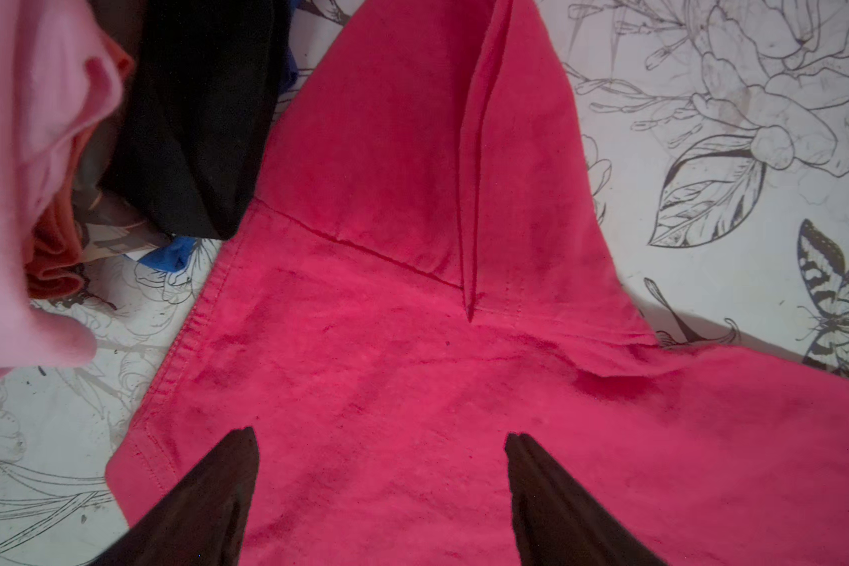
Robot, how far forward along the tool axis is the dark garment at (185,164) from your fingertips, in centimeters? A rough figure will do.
approximately 7 centimeters
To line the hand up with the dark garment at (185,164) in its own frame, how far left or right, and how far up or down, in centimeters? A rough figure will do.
left by 7 centimeters / up by 6 centimeters
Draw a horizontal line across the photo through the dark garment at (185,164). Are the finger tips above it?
no
